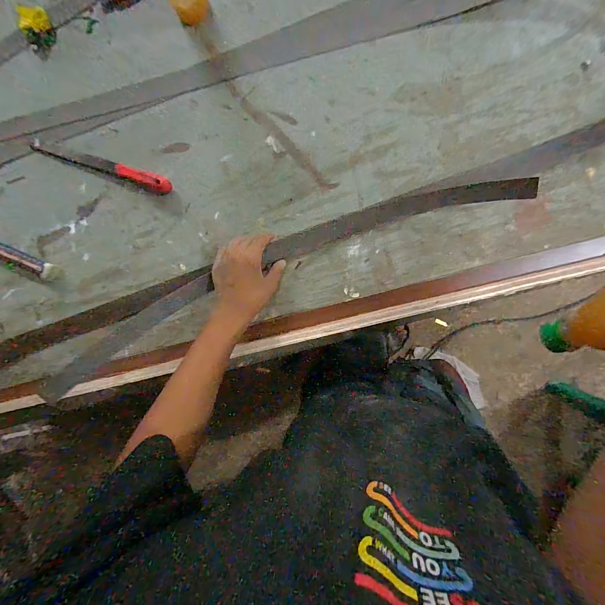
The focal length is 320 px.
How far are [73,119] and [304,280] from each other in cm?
53.1

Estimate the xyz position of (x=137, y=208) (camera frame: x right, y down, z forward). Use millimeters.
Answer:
(-300, -172, 581)

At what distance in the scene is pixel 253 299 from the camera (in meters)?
0.49

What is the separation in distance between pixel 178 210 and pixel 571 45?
66.2 cm

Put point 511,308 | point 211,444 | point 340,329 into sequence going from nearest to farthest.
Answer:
point 211,444 < point 340,329 < point 511,308

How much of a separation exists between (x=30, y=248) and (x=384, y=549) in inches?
29.85

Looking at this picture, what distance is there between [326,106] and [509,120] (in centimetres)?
28.4

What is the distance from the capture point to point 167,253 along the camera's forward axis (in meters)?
0.58

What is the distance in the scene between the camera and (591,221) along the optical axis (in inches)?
19.00

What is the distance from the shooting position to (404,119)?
51.1 cm

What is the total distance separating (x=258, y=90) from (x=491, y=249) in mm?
464

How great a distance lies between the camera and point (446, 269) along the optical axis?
502 mm

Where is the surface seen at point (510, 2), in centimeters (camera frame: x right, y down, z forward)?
(30.6, -44.1, 46.8)

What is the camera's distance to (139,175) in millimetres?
538

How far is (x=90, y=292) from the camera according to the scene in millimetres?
618

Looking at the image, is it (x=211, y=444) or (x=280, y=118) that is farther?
(x=280, y=118)

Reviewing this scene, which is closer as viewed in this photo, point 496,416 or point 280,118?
point 280,118

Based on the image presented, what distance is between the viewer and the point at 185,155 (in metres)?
0.57

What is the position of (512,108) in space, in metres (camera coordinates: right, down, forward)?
(0.322, -0.297, 0.489)

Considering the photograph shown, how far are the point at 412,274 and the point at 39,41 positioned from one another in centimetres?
79.5

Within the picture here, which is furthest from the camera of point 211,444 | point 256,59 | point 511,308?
point 511,308

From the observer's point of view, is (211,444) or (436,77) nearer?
(211,444)

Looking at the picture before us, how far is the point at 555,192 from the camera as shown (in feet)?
1.59
